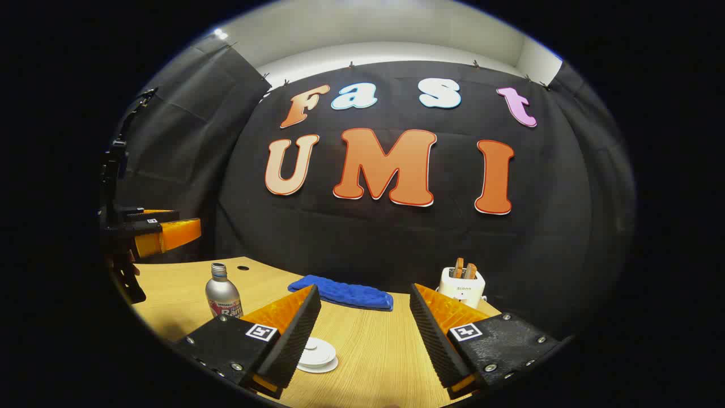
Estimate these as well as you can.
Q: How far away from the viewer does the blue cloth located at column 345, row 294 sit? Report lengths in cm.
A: The blue cloth located at column 345, row 294 sits about 55.8cm away.
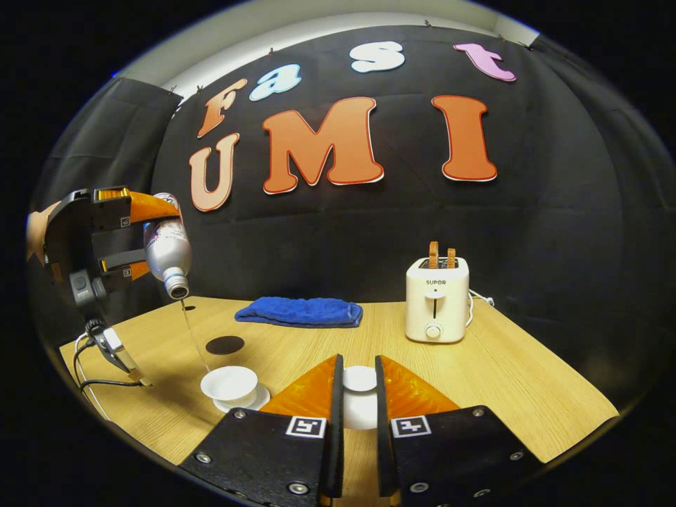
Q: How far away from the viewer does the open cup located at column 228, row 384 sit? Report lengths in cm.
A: The open cup located at column 228, row 384 sits about 21.6cm away.
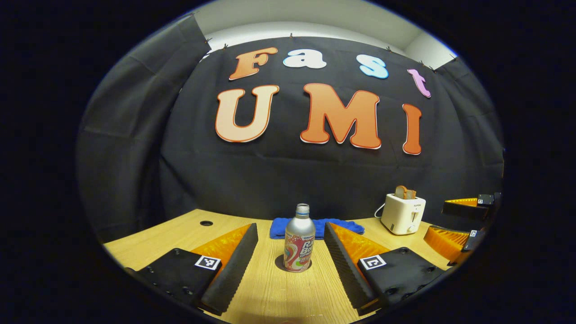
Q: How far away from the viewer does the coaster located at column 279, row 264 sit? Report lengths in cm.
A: The coaster located at column 279, row 264 sits about 30.9cm away.
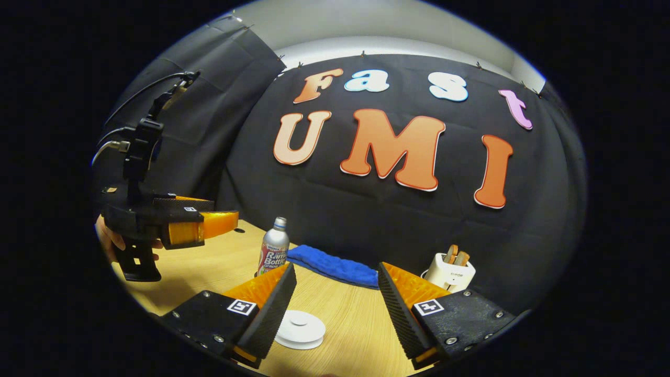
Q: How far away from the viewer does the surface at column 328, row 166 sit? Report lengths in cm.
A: The surface at column 328, row 166 sits about 69.4cm away.
